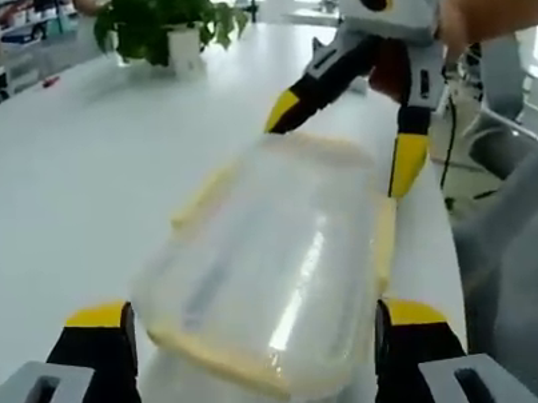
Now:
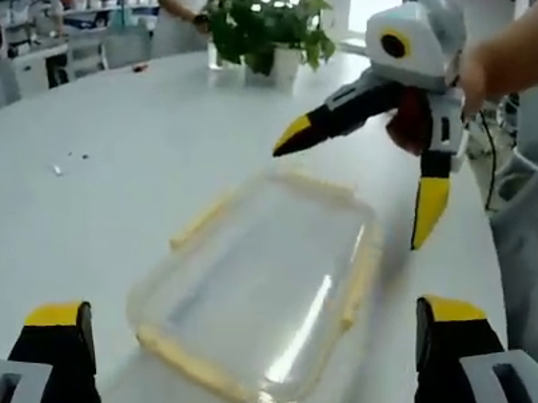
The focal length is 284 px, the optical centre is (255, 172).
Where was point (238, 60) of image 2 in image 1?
[137, 54]
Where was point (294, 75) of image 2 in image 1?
[198, 59]
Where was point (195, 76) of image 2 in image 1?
[97, 81]
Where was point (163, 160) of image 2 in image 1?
[15, 206]
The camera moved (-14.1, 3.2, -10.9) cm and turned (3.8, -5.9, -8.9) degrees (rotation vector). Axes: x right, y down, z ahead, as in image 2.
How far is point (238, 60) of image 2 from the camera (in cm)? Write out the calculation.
Match in image 1: (137, 54)
Lens distortion: too large to triangulate
Depth by eye ≈ 77.9 cm
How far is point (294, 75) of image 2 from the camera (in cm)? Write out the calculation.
Match in image 1: (198, 59)
Lens distortion: too large to triangulate
Depth by eye ≈ 74.6 cm
